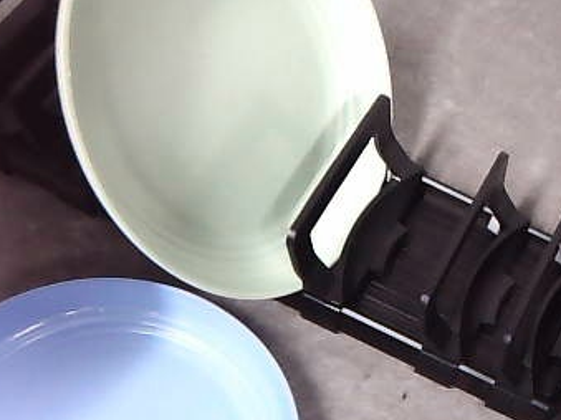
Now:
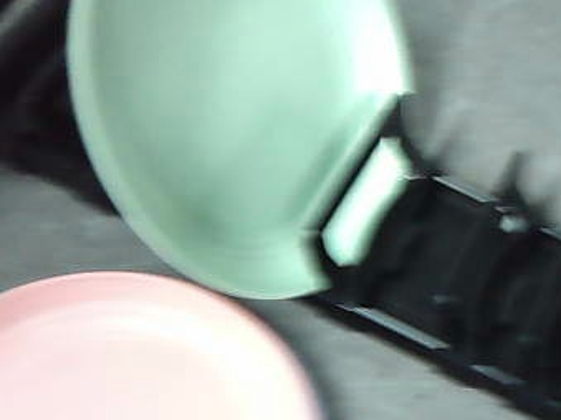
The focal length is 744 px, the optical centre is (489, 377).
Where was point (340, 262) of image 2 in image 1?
[325, 262]
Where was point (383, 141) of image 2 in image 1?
[371, 143]
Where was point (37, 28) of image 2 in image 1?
[23, 30]
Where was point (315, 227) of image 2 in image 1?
[300, 227]
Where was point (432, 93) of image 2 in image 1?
[419, 95]
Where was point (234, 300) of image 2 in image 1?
[219, 299]
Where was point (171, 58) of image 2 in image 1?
[155, 60]
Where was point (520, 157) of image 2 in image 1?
[507, 159]
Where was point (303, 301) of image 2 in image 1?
[288, 301]
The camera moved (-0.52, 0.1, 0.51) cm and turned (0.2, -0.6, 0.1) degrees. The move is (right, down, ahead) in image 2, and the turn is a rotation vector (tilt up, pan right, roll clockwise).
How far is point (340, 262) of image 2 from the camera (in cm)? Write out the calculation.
Match in image 1: (325, 262)
Lens distortion: small
Without the rotation = (325, 262) rotated by (-0.2, 0.6, -0.1) degrees = (333, 265)
Disparity in x = 333 - 340 = -7 px, too small to triangulate
Depth ≈ 41.4 cm
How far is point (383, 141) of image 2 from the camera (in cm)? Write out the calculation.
Match in image 1: (371, 143)
Lens distortion: small
Without the rotation = (371, 143) rotated by (-0.2, 0.6, -0.1) degrees = (379, 146)
Disparity in y = 146 - 141 = 5 px, too small to triangulate
Depth ≈ 41.3 cm
